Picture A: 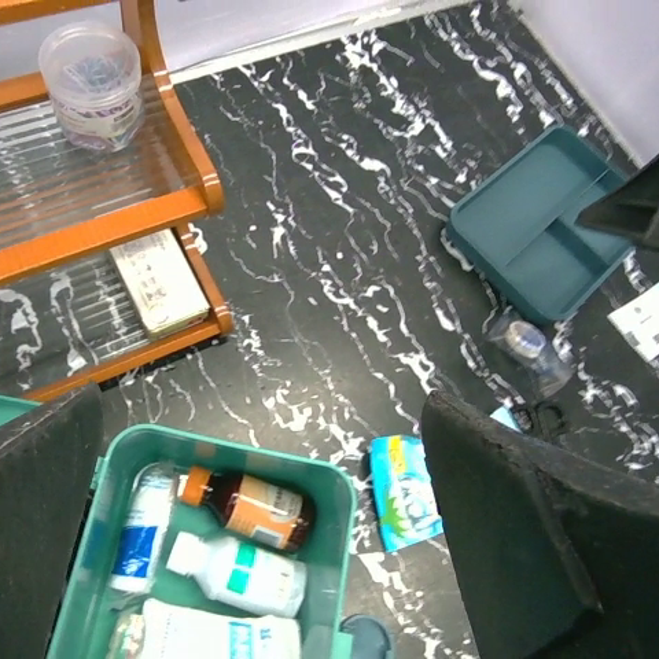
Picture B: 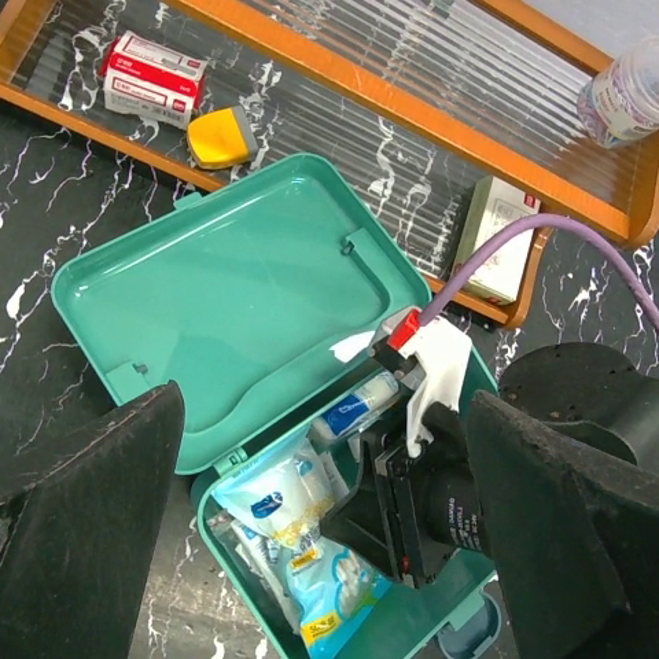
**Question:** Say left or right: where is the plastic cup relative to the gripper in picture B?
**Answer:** right

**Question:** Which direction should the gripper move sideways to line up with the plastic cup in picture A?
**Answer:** left

